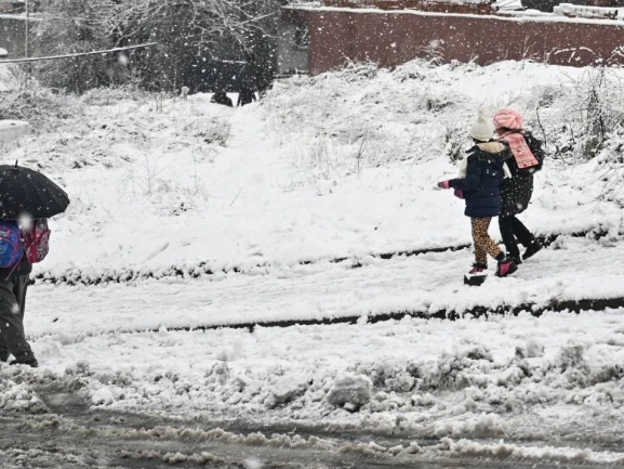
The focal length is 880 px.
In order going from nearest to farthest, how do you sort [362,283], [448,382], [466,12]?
[448,382] < [362,283] < [466,12]

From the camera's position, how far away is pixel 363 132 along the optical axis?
15026mm

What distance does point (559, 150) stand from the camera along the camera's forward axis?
1145 cm

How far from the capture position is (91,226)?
12.0 m

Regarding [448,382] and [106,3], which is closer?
[448,382]

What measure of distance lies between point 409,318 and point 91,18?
96.0 feet

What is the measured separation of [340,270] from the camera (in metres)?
9.41

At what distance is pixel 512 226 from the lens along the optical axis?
8.38m

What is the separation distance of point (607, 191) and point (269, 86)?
2168 centimetres

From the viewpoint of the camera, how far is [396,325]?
7440 millimetres

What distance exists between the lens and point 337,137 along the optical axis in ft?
49.9

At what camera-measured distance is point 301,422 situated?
5246 millimetres

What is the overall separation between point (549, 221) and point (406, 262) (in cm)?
157

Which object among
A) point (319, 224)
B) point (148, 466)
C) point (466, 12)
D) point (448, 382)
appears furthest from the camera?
point (466, 12)

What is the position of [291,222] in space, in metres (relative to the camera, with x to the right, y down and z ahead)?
(-0.25, -0.15, 10.85)

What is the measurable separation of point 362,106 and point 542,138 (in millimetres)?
6657

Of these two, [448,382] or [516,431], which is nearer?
[516,431]

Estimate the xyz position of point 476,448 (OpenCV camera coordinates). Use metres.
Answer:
(0.83, 1.08, 4.45)

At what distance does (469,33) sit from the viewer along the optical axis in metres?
27.0

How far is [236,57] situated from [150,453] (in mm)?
26534

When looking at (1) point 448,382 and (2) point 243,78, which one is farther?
(2) point 243,78

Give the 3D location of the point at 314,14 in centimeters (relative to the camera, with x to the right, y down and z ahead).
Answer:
(7, -744, 2971)

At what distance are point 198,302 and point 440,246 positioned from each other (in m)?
2.66
